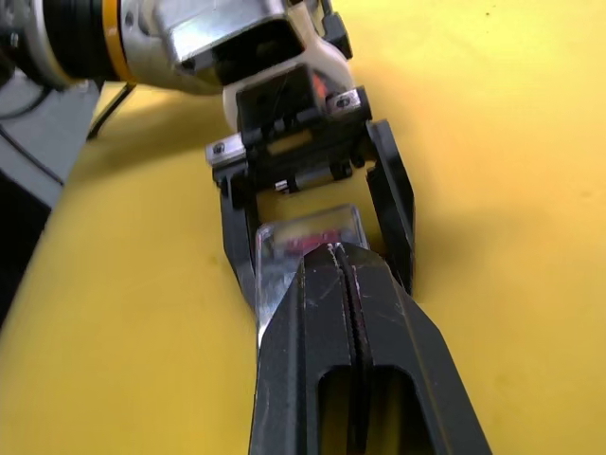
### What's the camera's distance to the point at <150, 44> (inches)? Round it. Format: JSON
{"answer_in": 8}

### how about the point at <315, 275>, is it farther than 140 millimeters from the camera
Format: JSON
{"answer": false}

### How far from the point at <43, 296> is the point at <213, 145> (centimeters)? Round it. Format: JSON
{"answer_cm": 10}

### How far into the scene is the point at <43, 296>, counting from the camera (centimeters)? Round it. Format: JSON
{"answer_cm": 17}

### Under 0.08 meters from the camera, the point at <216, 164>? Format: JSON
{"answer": false}

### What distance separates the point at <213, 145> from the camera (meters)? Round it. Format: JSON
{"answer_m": 0.16}

